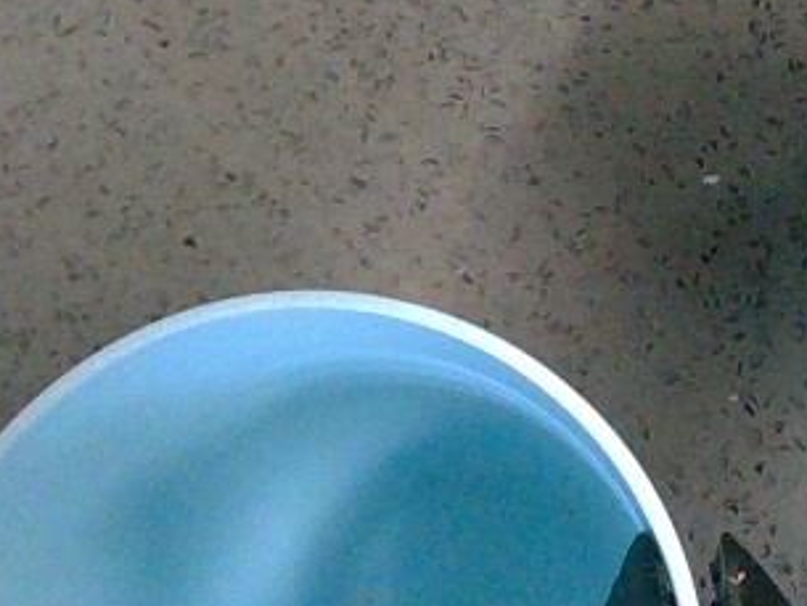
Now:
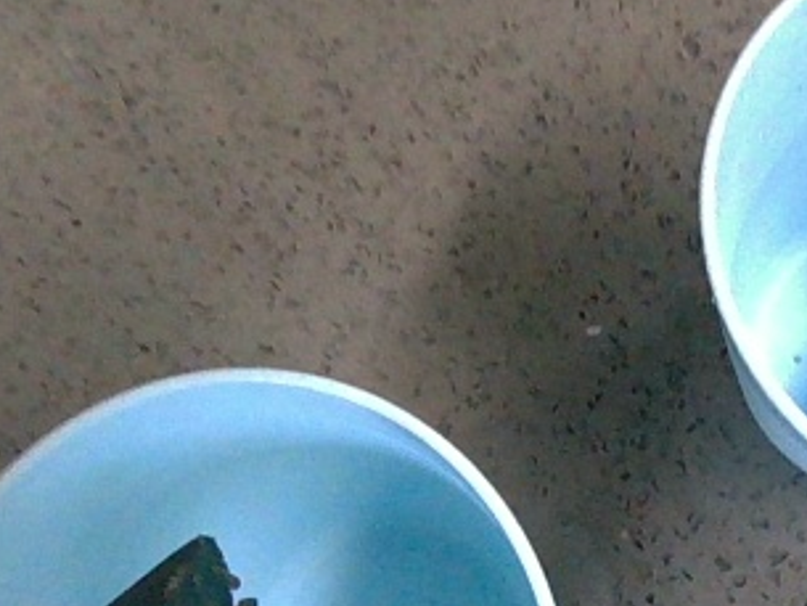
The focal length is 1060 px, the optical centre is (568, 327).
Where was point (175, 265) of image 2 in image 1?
[266, 92]
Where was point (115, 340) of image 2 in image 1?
[199, 166]
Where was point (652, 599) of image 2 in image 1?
[761, 468]
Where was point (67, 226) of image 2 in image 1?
[155, 47]
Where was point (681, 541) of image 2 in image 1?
[796, 408]
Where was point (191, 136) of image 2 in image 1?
out of view
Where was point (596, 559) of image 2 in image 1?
[702, 423]
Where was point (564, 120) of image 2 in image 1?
out of view
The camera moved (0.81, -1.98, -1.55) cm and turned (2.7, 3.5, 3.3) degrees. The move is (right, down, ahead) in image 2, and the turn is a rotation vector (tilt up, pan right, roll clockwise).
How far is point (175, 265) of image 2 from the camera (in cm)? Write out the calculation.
Match in image 1: (266, 92)
Lens distortion: small
Without the rotation = (266, 92) rotated by (-2.7, -3.5, -3.3) degrees = (186, 160)
Shift in y = 160 - 265 = -105 px
Pixels from centre = 160 - 327 = -167 px
Depth = (focal length · move down - pixels from centre · move ahead) / shift = (1060 · (-1.98) - (-167) · (-1.55)) / (-105) = (-2098.8 - 258.85) / (-105) = -2357.65 / (-105) = 22.5 cm
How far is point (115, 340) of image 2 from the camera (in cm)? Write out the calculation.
Match in image 1: (199, 166)
Lens distortion: small
Without the rotation = (199, 166) rotated by (-2.7, -3.5, -3.3) degrees = (120, 237)
Shift in y = 237 - 340 = -103 px
Pixels from centre = 237 - 327 = -90 px
Depth = (focal length · move down - pixels from centre · move ahead) / shift = (1060 · (-1.98) - (-90) · (-1.55)) / (-103) = (-2098.8 - 139.5) / (-103) = -2238.3 / (-103) = 21.7 cm
